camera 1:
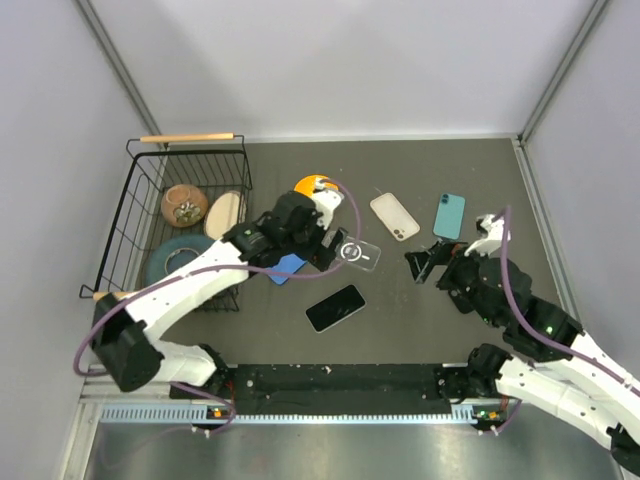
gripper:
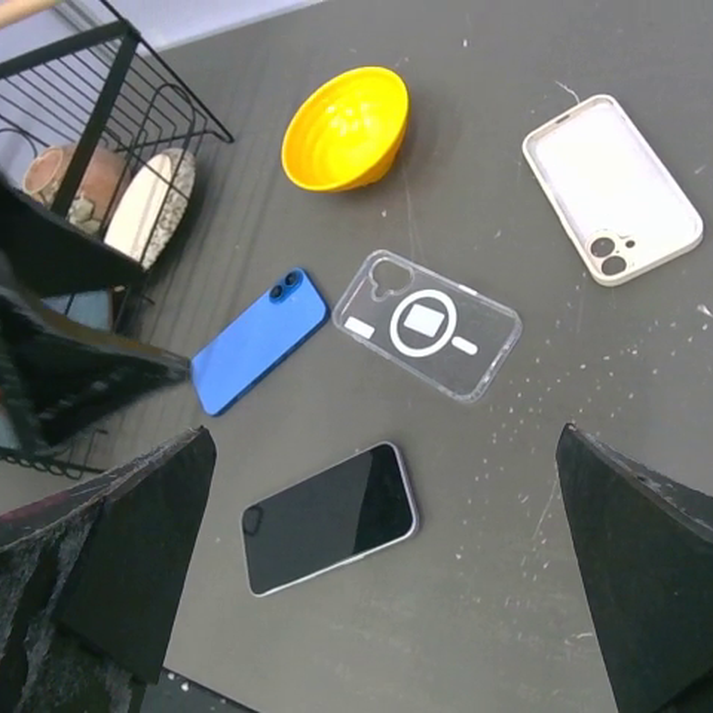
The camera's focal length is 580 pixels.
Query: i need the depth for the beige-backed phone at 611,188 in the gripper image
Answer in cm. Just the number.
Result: 41.7
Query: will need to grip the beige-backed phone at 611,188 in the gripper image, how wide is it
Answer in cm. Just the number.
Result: 7.7
